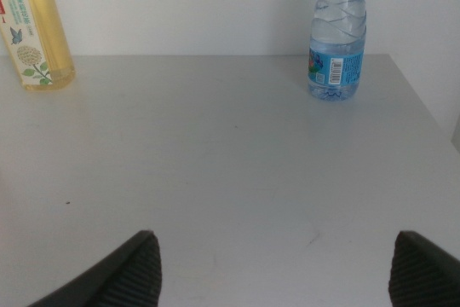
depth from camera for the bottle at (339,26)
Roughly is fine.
17 inches
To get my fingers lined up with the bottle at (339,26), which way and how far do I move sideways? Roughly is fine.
right: 3 inches
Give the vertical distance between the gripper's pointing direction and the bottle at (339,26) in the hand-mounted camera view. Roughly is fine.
up: 2 inches
